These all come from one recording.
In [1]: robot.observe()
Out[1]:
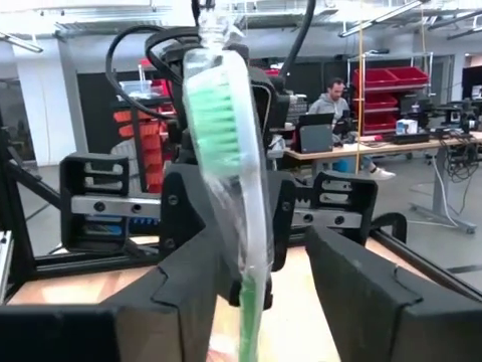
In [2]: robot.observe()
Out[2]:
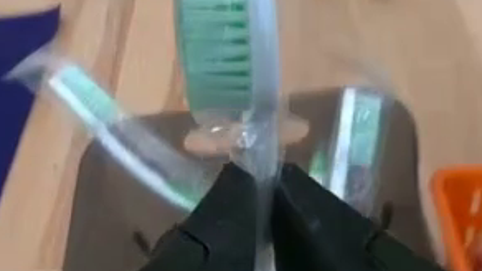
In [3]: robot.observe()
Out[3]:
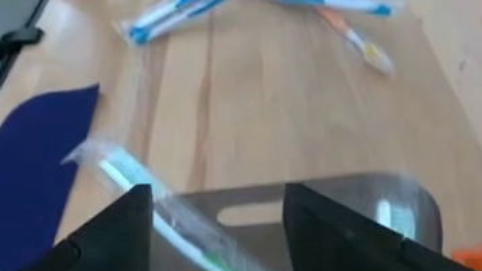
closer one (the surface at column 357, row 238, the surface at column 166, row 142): The surface at column 357, row 238
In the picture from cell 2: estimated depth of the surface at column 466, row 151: 0.296 m
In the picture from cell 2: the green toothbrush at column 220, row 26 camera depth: 0.107 m
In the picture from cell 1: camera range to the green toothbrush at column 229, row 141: 0.091 m
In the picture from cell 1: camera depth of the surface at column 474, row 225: 2.633 m
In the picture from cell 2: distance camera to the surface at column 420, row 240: 0.244 m
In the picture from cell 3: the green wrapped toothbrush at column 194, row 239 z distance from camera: 0.205 m
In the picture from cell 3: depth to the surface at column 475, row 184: 0.297 m
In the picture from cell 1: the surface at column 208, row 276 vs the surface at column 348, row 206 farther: The surface at column 348, row 206
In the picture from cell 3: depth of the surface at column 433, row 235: 0.200 m
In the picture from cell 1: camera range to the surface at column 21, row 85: 4.653 m
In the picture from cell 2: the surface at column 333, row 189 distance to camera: 0.213 m
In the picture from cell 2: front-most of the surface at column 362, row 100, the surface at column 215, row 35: The surface at column 215, row 35
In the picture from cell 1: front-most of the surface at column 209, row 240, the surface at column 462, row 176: The surface at column 209, row 240
